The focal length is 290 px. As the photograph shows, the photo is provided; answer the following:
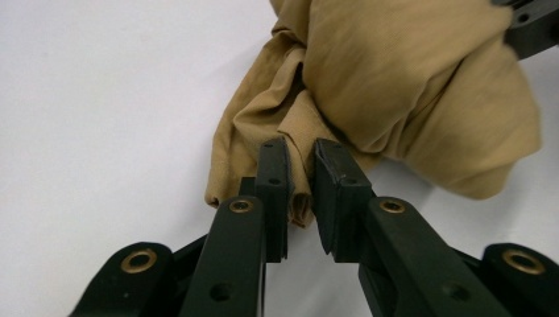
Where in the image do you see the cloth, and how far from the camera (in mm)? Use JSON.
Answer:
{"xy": [408, 85], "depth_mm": 78}

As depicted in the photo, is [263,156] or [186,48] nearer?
[263,156]

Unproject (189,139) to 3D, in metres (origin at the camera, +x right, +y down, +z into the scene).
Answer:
(-0.048, -0.010, 0.153)

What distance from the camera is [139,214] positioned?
5.13 inches

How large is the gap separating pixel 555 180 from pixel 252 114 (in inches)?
5.87

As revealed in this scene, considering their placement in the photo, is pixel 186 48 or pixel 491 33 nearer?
pixel 491 33

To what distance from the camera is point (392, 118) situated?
0.282 feet

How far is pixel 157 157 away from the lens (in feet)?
0.482

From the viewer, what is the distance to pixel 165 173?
0.142 metres

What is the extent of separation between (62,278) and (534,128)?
6.90 inches

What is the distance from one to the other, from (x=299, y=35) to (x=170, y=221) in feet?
0.321

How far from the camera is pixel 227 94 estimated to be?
6.74 inches

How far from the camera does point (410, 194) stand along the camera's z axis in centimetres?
13.4

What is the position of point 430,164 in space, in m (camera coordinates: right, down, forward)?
(0.055, 0.002, 0.104)

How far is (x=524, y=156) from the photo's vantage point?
3.44 inches

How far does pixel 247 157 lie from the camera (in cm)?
12.3

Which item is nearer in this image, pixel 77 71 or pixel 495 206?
pixel 495 206

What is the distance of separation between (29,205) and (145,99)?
0.253 ft
